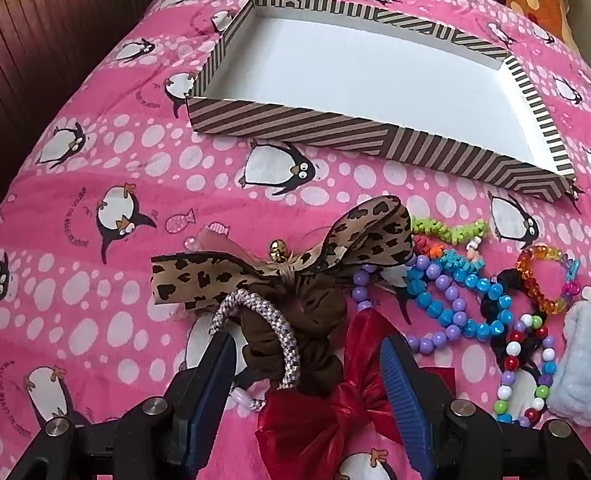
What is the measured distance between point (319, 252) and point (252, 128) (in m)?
0.117

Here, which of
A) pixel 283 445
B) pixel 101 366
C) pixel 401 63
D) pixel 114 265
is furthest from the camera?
pixel 401 63

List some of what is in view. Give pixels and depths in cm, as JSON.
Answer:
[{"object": "brown scrunchie", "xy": [302, 335], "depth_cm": 16.4}, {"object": "red bow", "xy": [327, 421], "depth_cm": 14.6}]

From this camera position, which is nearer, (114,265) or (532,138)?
(114,265)

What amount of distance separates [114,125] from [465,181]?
0.295m

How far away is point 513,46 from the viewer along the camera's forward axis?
38.0 centimetres

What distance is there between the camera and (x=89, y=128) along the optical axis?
25.2 centimetres

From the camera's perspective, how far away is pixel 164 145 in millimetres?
249

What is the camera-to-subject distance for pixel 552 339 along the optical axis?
0.180 metres

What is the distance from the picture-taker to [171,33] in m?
0.324

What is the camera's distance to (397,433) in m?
0.147

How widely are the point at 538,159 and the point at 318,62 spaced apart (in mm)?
242

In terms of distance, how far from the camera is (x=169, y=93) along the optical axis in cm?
27.5

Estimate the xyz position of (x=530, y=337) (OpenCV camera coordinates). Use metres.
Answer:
(0.156, 0.063, 0.184)

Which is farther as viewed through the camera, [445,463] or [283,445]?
[283,445]

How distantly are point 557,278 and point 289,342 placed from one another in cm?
22.3

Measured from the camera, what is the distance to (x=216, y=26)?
34.0 cm

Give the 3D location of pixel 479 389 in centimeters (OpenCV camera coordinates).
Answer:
(11.1, 9.0, 17.3)
